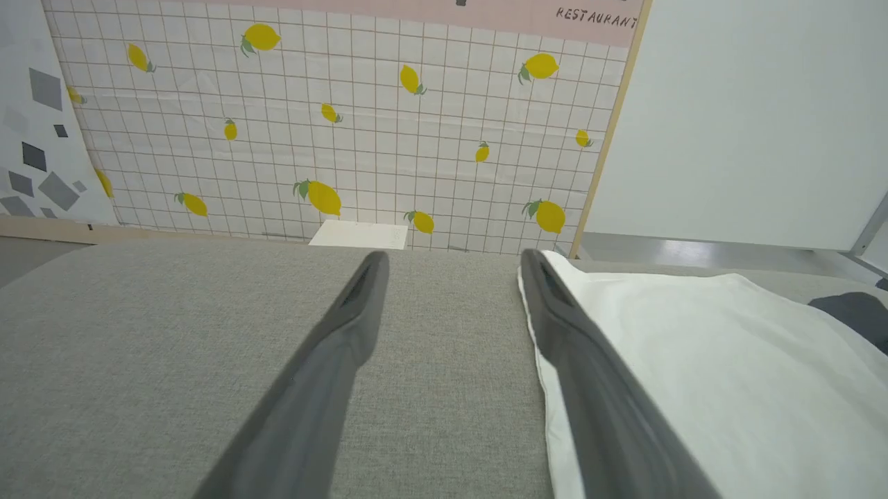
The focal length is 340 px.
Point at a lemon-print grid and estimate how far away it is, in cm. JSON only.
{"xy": [393, 156], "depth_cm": 83.8}
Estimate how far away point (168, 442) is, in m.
0.188
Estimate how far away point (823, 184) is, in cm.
105.0
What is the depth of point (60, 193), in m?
0.881
